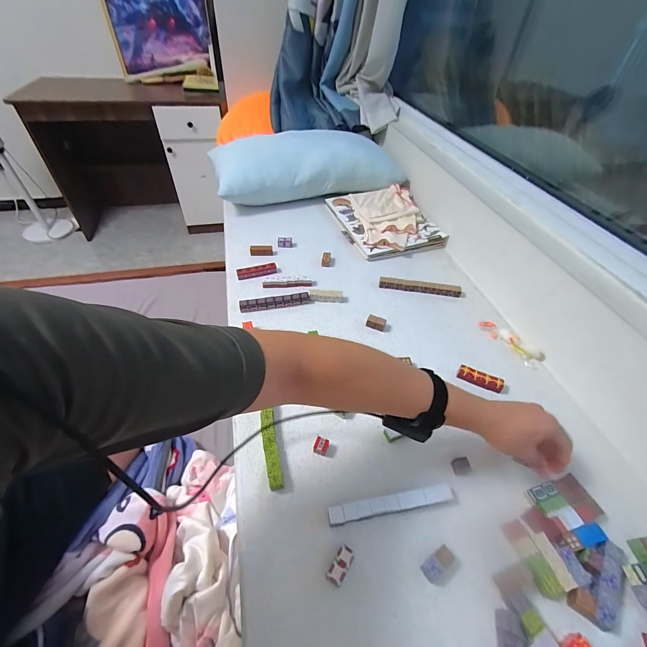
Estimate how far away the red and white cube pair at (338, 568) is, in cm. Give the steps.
Edges: (349, 547), (331, 583)
Physical size ≈ 5.1 cm
Apparent size = √((349 - 331)² + (583 - 547)²) = 40 px
Focal length ≈ 320 px
Distance = focal length × physical size / apparent size = 320 × 5.1 / 40 = 40.8 cm
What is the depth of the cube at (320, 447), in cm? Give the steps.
Edges: (324, 438), (317, 454)
Physical size ≈ 2.8 cm
Apparent size = √((324 - 317)² + (454 - 438)²) = 17 px
Distance = focal length × physical size / apparent size = 320 × 2.8 / 17 = 52.7 cm
